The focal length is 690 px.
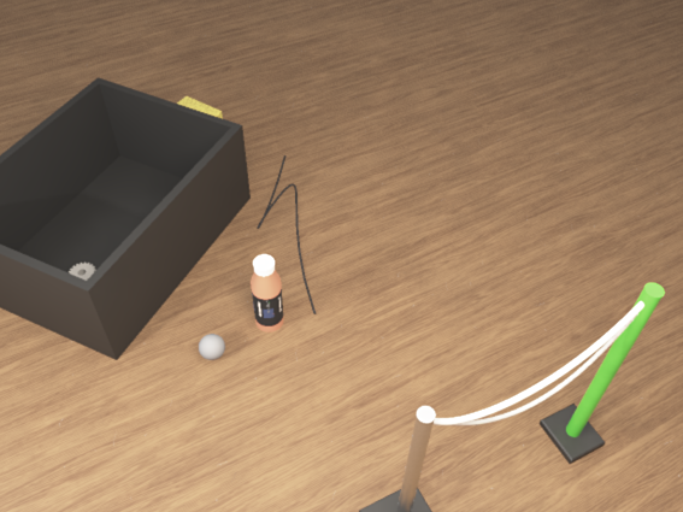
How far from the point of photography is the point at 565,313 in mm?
1134

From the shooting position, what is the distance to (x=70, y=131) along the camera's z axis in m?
1.218

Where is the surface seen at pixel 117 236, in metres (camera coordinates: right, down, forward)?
(-0.394, -0.034, 1.226)

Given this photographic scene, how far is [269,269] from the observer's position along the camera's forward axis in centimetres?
99.9

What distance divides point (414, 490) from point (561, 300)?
497mm

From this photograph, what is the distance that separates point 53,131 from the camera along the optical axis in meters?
1.181

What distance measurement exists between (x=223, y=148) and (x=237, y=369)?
362 mm

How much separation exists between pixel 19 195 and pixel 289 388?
560 mm

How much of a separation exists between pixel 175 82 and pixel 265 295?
2.368 ft

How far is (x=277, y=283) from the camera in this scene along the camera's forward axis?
1030 millimetres

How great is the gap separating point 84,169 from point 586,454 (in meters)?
0.984

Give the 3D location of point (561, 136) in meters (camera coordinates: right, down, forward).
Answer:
(0.464, -0.251, 1.442)

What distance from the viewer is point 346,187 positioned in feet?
4.350

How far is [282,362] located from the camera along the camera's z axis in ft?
3.487

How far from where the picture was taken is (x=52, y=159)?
1.200 m

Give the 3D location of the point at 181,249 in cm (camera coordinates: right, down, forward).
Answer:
(-26.0, -0.9, 112.6)

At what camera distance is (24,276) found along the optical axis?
3.251 feet
